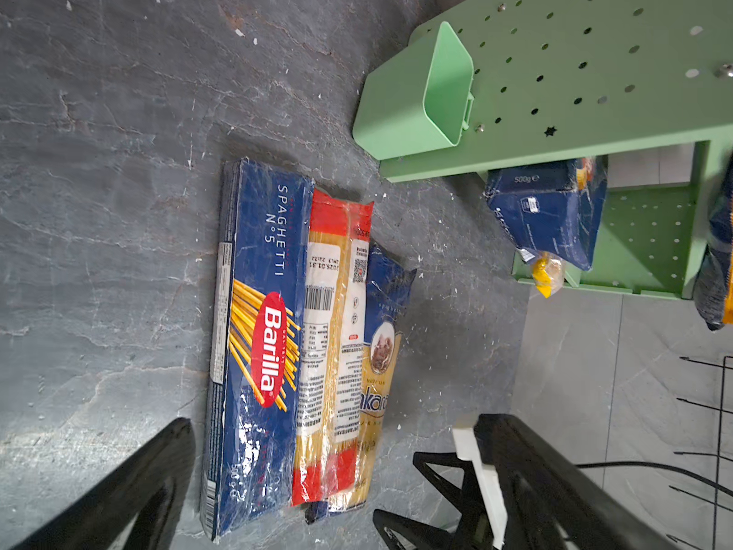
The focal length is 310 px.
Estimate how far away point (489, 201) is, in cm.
29.3
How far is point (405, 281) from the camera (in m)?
0.381
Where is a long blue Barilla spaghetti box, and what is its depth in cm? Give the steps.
Pixel: (268, 195)
Endpoints: (212, 348), (298, 354)
Apparent size = √((298 - 212)² + (354 - 348)²) = 86 px
Physical size ≈ 7.0 cm
Distance from the camera = focal length × physical size / apparent size = 310 × 7.0 / 86 = 25.2 cm
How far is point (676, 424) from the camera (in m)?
0.606
